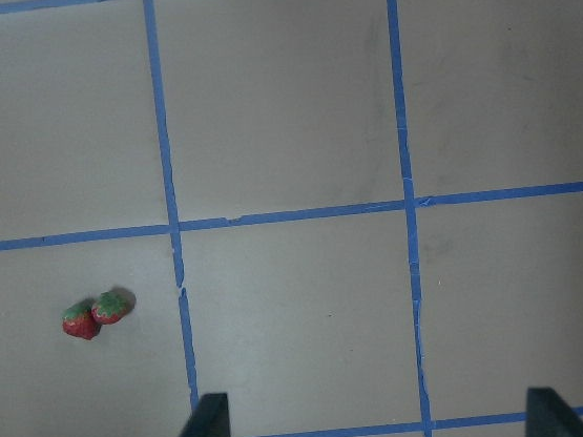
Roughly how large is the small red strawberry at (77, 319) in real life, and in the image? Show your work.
Actual size ~ 3.7 cm
Endpoints: (71, 307), (87, 339)
Apparent size = sqrt((87 - 71)**2 + (339 - 307)**2) = 36 px
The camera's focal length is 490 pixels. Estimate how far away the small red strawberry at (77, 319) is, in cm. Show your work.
Depth = focal length * actual size / apparent size = 490 * 3.7 / 36 = 50.4 cm
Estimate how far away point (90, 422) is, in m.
0.520
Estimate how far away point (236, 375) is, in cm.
51.6
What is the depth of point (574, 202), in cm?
49.9
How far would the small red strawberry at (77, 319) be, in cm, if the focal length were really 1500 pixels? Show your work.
Depth = focal length * actual size / apparent size = 1500 * 3.7 / 36 = 154.2 cm
